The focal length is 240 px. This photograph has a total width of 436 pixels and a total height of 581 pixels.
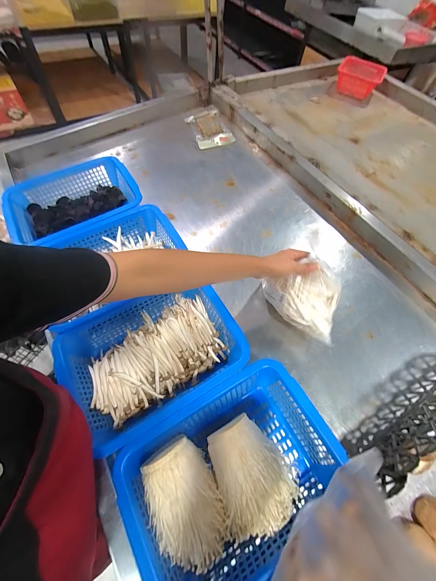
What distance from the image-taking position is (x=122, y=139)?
0.84 meters

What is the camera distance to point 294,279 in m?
0.47

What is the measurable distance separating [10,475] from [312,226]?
28.37 inches

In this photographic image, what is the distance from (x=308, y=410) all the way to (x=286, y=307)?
18.3 cm

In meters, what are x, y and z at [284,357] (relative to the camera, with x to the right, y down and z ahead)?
(0.141, 0.143, 0.510)

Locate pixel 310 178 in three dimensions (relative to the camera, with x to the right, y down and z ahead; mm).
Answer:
(271, -328, 703)

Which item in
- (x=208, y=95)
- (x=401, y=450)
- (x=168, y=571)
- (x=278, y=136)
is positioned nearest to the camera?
(x=168, y=571)

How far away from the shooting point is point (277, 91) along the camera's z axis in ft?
3.49

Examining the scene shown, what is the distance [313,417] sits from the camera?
37.6 centimetres

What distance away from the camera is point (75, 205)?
2.167 feet

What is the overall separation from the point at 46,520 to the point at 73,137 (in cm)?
98.6

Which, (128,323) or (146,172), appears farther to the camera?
(146,172)

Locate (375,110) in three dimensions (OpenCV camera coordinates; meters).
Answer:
(0.687, -0.784, 1.048)

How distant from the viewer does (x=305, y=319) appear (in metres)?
0.46

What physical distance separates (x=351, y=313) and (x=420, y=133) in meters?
1.02

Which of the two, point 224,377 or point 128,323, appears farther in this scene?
point 128,323

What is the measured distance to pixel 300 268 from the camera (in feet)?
1.48

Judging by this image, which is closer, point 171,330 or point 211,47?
point 171,330

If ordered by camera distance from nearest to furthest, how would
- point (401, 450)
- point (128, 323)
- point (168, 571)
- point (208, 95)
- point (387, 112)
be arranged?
1. point (168, 571)
2. point (401, 450)
3. point (128, 323)
4. point (208, 95)
5. point (387, 112)

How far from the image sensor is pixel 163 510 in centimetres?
33.1

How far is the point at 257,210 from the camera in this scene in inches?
27.42

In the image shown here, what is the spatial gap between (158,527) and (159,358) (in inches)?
9.21

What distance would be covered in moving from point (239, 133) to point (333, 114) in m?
0.47
